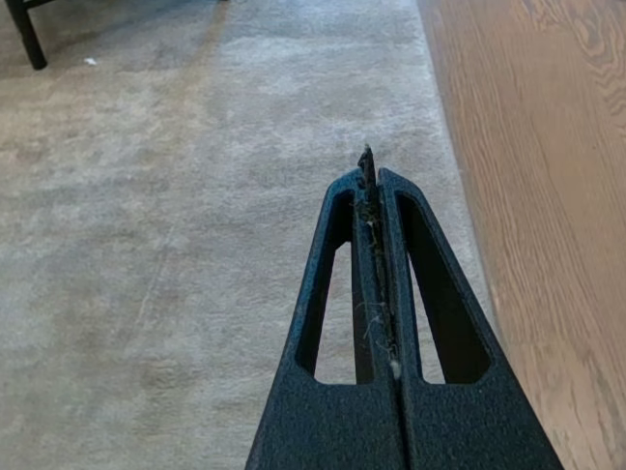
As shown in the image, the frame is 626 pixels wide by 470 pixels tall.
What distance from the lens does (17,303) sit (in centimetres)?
88.6

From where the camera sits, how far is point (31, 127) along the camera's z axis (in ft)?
3.610

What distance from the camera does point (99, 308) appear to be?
0.869 m

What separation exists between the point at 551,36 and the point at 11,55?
1.041 metres

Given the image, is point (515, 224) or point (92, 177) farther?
point (92, 177)

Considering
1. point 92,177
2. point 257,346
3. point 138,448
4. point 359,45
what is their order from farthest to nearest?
point 359,45 → point 92,177 → point 257,346 → point 138,448

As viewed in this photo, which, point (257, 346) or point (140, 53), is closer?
point (257, 346)

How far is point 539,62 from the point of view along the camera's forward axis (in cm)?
109.6

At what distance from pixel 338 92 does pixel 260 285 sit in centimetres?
40.3

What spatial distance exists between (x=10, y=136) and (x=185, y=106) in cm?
31.2

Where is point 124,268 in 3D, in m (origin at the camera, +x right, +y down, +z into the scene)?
(-0.275, 0.048, 0.905)

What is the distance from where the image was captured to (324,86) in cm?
109.8

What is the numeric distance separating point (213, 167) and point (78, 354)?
0.352m

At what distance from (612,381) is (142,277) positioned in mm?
633

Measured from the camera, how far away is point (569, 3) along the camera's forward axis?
3.902ft

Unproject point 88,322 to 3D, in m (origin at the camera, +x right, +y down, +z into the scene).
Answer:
(-0.310, 0.120, 0.858)

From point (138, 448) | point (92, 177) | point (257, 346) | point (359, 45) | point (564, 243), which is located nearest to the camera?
point (138, 448)

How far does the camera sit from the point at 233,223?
0.935m

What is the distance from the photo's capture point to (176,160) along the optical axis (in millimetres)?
1022

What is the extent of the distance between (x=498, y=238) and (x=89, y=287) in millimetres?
587

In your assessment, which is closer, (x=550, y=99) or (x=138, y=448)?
(x=138, y=448)

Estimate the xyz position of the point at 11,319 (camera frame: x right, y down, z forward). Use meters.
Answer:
(-0.423, 0.118, 0.872)

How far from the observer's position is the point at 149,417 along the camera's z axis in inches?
30.37
